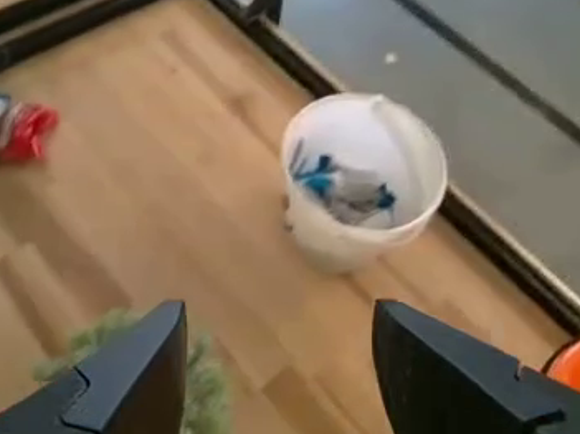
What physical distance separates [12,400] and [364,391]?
309 mm

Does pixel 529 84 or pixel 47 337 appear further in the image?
pixel 529 84

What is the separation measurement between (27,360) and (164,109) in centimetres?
31.4

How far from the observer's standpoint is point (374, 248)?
46.8cm

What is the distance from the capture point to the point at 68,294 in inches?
19.10

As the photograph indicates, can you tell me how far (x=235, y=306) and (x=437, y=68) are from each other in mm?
1758

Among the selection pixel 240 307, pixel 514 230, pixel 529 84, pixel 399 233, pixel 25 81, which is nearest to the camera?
pixel 399 233

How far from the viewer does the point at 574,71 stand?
2.150m

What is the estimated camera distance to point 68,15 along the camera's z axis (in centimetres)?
65.5

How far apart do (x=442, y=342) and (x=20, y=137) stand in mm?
554

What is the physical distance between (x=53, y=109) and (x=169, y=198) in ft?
0.590

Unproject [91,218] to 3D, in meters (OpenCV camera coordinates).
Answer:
(-0.203, 0.002, 0.529)

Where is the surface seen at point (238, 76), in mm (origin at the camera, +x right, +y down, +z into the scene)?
(-65, -173, 660)

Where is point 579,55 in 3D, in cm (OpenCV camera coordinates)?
(111.9, -63.0, 220.6)

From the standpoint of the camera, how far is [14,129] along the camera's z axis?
54.1 cm

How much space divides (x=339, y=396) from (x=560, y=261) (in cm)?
142.5

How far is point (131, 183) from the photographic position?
55.7 centimetres

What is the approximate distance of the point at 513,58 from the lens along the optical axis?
2137 millimetres

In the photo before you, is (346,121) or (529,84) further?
(529,84)

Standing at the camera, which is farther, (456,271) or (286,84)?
(286,84)

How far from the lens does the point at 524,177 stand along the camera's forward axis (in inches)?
72.32

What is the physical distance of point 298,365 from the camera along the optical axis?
49.1 cm

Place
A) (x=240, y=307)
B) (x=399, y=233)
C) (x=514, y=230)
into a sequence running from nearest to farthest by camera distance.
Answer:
1. (x=399, y=233)
2. (x=240, y=307)
3. (x=514, y=230)
